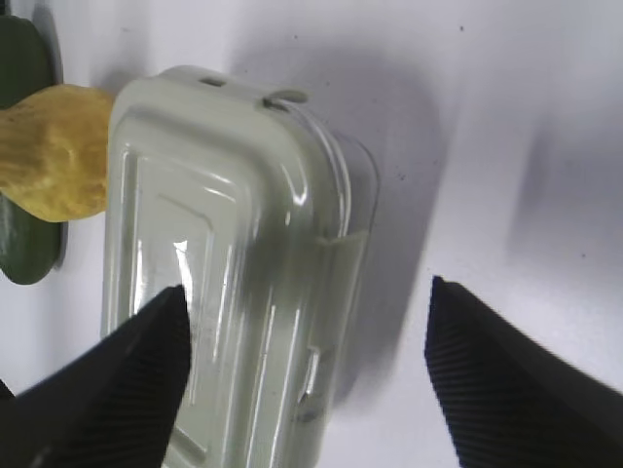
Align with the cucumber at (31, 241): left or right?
left
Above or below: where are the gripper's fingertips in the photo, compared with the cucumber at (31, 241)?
below
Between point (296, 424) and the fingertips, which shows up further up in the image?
the fingertips
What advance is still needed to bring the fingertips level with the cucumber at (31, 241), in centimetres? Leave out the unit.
19.4
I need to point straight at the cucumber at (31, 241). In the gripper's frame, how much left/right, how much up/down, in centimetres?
left: 18.3, down: 7.6
